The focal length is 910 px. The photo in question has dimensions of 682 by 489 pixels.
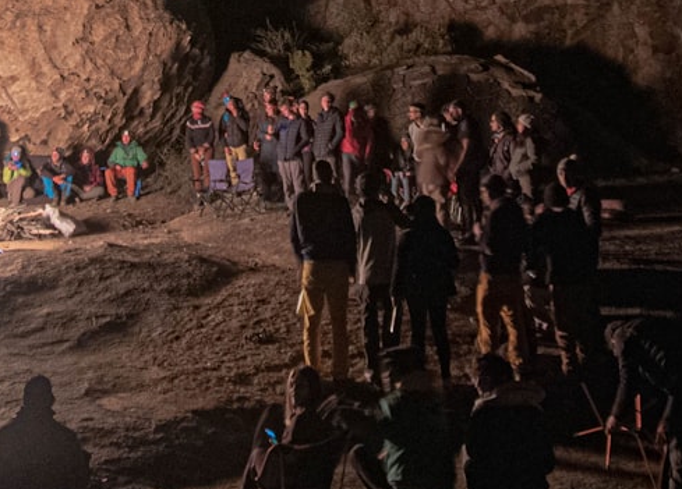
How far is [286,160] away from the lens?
13797mm

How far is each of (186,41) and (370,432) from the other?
12185 millimetres

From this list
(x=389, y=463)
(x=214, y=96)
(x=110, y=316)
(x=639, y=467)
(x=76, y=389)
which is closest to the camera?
(x=389, y=463)

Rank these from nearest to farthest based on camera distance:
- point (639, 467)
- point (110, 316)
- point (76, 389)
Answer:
point (639, 467) → point (76, 389) → point (110, 316)

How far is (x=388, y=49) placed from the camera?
59.3 feet

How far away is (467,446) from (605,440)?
2503 millimetres

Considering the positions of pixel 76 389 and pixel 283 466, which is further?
pixel 76 389

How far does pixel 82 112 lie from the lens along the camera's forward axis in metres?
16.1

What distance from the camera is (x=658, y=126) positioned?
56.6 feet

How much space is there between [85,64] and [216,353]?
360 inches

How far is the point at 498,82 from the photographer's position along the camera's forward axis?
1521 centimetres

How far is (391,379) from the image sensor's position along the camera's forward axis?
5.24m

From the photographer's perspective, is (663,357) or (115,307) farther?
(115,307)

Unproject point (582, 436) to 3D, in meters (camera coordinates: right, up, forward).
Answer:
(1.77, -1.41, 7.22)

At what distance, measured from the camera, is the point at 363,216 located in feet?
25.5

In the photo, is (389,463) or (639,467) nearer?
(389,463)

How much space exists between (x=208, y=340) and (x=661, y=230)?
6432mm

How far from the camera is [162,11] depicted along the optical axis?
16002mm

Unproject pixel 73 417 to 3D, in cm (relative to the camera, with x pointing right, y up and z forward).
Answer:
(-219, -141, 742)

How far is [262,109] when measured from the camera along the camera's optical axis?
15835mm

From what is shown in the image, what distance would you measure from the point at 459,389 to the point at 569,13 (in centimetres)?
1198

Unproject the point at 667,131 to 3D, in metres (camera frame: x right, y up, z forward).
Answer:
(5.89, 2.09, 17.22)

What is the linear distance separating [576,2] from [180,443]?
44.3 ft
